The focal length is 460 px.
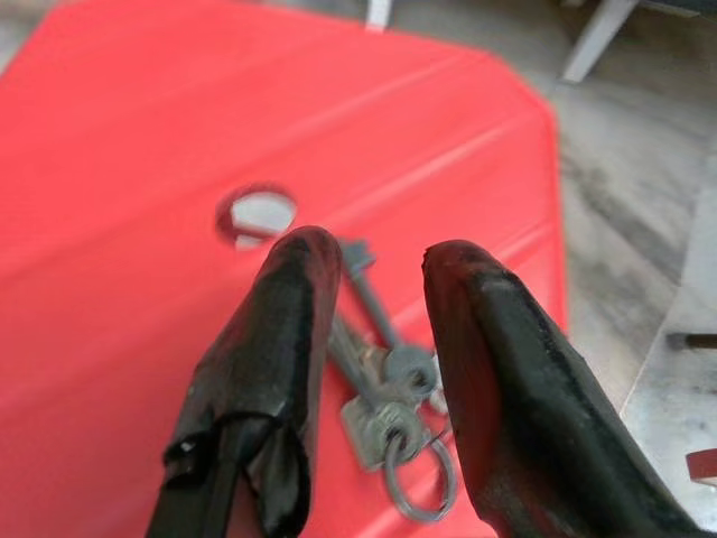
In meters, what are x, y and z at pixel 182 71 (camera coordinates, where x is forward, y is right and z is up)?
(0.208, -0.082, 0.090)

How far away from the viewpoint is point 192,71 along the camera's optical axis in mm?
209

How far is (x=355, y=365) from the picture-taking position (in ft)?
0.486

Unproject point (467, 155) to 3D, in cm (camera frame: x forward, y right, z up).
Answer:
(20.2, 5.0, 4.9)

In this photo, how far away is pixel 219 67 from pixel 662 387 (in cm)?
71.9

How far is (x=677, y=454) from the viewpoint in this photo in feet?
1.984

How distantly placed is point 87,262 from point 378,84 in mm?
148

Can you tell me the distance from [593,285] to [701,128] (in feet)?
1.523

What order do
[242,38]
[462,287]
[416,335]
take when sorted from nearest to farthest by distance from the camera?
[462,287], [416,335], [242,38]

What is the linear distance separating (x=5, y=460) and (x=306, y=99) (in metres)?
0.172

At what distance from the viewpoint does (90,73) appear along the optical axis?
0.203 metres

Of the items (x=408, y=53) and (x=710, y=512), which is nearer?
(x=408, y=53)

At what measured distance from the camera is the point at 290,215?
17.8 cm

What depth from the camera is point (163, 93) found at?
20.1 cm

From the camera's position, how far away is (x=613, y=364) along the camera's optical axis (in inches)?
25.68

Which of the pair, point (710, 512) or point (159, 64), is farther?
point (710, 512)

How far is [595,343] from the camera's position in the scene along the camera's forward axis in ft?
2.180

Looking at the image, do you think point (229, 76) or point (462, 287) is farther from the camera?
point (229, 76)

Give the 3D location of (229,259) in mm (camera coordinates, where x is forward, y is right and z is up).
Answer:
(166, -47, 2)

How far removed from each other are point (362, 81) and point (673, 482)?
67.3 centimetres

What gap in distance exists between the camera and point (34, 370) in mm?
142

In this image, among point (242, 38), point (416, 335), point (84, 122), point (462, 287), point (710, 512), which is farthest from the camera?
point (710, 512)

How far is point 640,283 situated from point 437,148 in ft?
2.200
